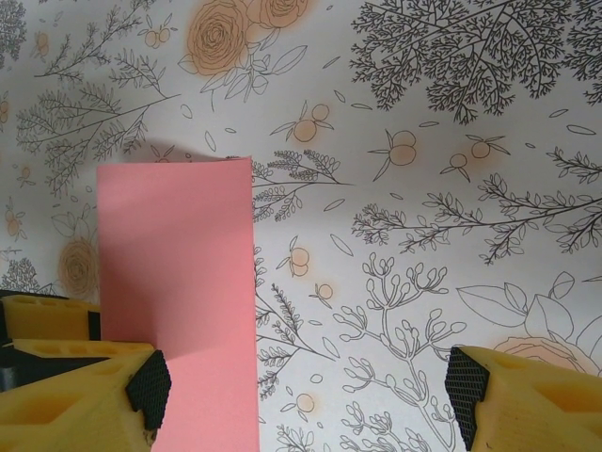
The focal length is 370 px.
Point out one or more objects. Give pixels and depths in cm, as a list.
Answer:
- pink paper (179, 302): 19.7 cm

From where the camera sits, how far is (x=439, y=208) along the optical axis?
151 mm

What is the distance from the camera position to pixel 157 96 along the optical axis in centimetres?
21.4

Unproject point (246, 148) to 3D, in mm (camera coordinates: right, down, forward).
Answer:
(-29, -40, 189)

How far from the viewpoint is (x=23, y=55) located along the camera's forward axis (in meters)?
0.266

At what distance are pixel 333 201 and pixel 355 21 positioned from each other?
8.3cm

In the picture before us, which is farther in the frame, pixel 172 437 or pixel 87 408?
pixel 172 437

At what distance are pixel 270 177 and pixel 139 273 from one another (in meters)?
0.089

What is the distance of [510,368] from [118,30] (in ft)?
0.875

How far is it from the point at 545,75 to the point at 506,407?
0.408 ft

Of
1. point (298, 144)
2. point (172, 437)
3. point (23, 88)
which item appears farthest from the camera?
point (23, 88)

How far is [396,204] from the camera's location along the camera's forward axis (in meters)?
0.158

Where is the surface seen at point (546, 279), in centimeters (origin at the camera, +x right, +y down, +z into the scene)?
(9.1, 2.0, 13.6)

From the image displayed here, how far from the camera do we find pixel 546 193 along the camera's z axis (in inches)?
5.36

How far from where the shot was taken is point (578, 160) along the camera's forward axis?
0.433 feet

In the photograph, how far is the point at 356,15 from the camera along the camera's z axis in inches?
6.53

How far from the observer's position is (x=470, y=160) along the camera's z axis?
5.77 inches

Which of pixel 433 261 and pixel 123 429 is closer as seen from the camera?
pixel 123 429
